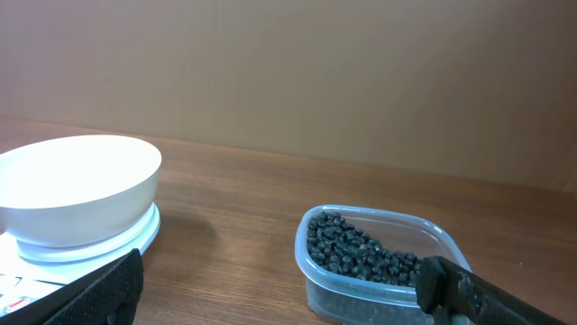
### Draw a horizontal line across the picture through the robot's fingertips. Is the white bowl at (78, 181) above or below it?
above

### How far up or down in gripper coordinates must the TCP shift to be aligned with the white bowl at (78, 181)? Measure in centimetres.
10.3 centimetres down

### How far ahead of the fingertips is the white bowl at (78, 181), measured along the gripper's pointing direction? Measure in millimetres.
251 millimetres

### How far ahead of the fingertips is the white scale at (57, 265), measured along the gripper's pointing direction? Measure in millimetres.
141 millimetres

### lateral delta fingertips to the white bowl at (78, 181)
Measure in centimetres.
26.4 centimetres left

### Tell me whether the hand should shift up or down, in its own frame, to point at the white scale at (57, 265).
down

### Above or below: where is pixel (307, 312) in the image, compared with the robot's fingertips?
below

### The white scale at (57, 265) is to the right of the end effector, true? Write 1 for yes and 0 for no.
0

